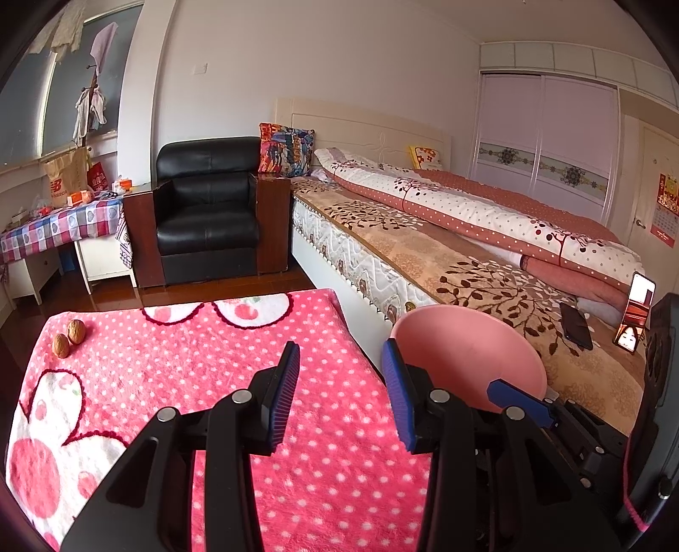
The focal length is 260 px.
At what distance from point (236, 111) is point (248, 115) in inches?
3.91

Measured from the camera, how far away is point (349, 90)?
173.3cm

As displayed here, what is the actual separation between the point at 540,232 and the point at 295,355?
0.66 meters

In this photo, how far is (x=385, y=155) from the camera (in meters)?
2.04

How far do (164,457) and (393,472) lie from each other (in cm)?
20.3

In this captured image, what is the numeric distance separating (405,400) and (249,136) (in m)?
2.00

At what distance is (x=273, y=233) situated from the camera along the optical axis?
1369 mm

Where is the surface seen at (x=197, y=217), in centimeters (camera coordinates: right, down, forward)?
(-76.2, -33.3, 121.4)

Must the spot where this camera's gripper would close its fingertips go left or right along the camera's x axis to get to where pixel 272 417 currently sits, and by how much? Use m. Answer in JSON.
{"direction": "left", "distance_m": 0.022}

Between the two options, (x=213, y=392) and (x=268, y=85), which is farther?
(x=268, y=85)

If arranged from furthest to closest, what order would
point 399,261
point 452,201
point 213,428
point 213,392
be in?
point 452,201
point 399,261
point 213,392
point 213,428

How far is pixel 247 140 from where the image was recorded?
1545 mm

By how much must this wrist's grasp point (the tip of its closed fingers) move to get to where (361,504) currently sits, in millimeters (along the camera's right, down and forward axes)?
(17, 149, 23)

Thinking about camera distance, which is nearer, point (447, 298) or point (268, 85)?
point (447, 298)

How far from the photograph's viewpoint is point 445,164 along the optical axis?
93.75 inches

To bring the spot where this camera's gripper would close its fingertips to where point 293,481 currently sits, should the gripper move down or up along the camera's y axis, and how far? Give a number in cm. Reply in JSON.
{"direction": "down", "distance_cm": 13.6}

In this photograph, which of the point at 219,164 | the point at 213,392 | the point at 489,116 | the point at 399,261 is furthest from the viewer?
the point at 489,116

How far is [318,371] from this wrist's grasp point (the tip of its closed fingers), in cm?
17.9

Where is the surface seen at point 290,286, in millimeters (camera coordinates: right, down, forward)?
(-270, 37, 1394)

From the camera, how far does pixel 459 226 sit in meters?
0.74

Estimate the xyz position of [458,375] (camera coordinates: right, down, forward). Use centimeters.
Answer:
(20.9, 16.9, 40.8)

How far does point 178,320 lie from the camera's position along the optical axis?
12.60 inches

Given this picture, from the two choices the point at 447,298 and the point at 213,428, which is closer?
the point at 213,428

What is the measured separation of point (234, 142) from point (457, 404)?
190.1cm

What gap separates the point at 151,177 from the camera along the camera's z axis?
140.7 centimetres

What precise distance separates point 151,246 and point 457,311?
1.37 m

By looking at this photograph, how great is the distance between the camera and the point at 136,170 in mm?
1305
